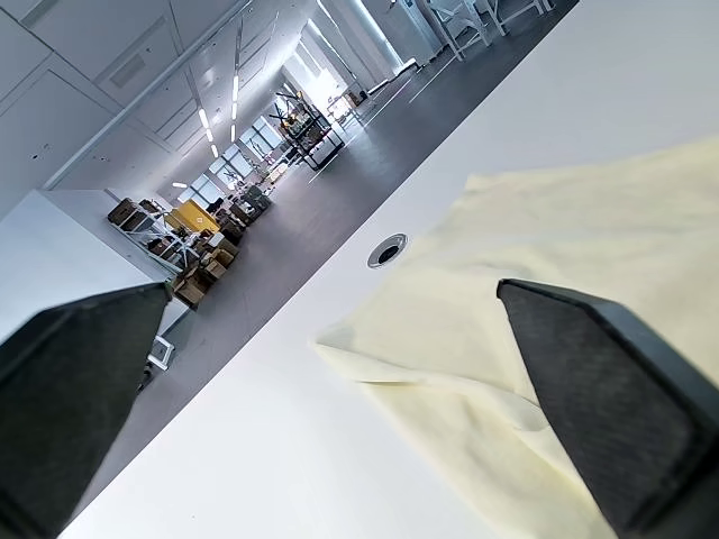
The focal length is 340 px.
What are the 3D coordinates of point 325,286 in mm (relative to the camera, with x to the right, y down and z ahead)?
(-60, 4, 604)

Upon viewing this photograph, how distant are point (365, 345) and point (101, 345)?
31.6 centimetres

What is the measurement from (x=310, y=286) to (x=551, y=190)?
0.44 m

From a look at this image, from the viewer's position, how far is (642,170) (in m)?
0.27

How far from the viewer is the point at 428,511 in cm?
19.3

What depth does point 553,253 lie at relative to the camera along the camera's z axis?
275mm

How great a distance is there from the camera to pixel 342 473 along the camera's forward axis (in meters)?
0.26

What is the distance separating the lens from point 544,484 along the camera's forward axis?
0.535 feet

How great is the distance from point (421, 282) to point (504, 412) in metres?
0.21

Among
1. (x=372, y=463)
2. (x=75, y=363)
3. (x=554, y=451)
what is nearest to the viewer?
(x=75, y=363)

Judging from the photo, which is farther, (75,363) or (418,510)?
(418,510)

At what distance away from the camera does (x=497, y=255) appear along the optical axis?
328 millimetres

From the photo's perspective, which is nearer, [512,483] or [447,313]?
[512,483]

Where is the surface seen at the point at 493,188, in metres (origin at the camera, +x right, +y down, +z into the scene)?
(0.174, -0.124, 0.438)

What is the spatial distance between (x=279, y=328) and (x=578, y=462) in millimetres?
587

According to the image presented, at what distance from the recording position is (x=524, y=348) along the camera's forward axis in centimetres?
8.3

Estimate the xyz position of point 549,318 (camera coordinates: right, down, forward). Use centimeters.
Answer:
(4.0, 0.7, 7.1)

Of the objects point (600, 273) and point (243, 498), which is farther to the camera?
point (243, 498)

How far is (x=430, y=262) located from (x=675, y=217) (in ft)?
0.74

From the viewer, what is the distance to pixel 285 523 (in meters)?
0.26

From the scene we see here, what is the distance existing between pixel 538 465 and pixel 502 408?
37 millimetres

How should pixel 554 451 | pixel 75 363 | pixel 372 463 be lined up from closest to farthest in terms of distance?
pixel 75 363 → pixel 554 451 → pixel 372 463

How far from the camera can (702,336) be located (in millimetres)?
161
